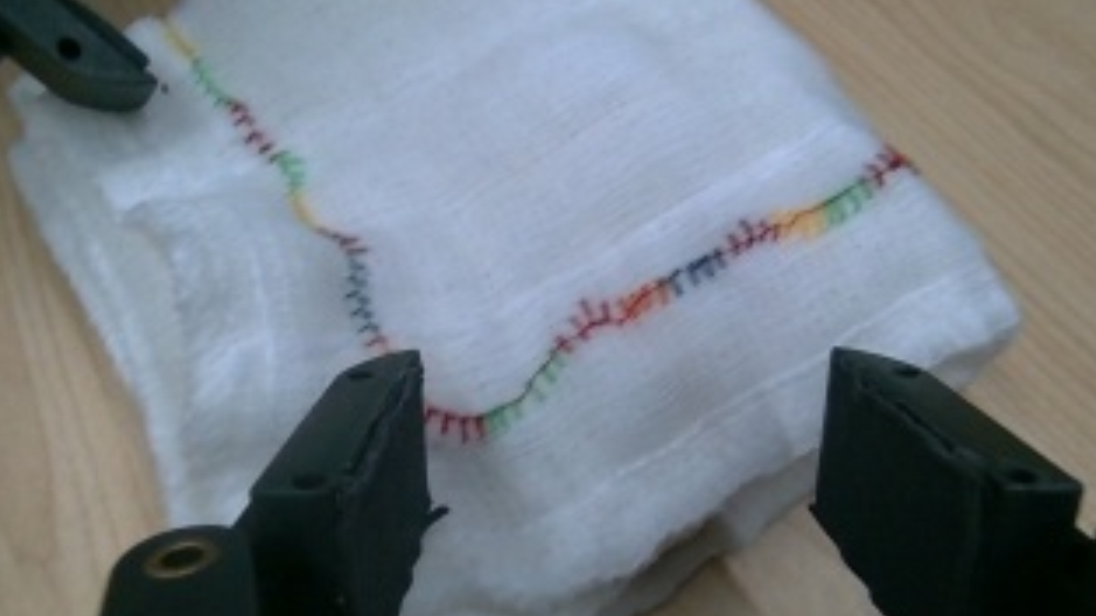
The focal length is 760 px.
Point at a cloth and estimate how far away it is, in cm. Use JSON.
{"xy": [495, 152], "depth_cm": 12.6}
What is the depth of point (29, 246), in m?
0.149
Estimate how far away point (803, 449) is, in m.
0.112
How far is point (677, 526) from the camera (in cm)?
10.7
